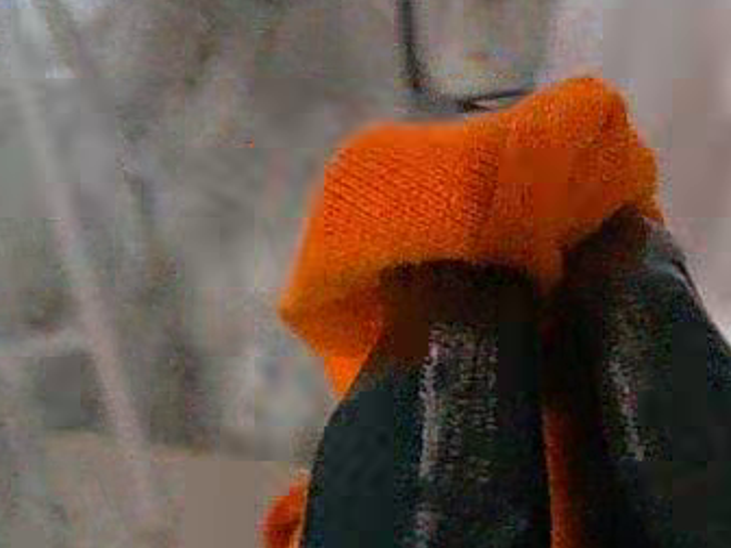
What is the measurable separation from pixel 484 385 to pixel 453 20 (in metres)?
1.047

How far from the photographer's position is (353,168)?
0.078 metres

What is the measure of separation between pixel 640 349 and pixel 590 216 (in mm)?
17

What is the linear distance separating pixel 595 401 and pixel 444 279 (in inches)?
0.60

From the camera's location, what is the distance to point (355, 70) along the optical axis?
1014 millimetres

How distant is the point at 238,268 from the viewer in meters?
0.882

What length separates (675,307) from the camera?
0.068 meters

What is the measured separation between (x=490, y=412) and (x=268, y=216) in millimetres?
859

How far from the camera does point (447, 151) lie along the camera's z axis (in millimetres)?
74

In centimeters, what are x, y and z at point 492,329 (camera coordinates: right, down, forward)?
(1.0, 0.4, 6.7)

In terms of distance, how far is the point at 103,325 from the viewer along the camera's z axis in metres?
0.643

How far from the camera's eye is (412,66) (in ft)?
3.027

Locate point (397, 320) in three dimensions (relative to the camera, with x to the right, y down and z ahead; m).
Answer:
(0.003, 0.004, 0.071)

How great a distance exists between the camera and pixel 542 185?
0.239 ft

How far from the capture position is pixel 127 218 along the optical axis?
36.47 inches

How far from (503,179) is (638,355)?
1.8 centimetres

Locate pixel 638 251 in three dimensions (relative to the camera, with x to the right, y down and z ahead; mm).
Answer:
(24, -2, 74)
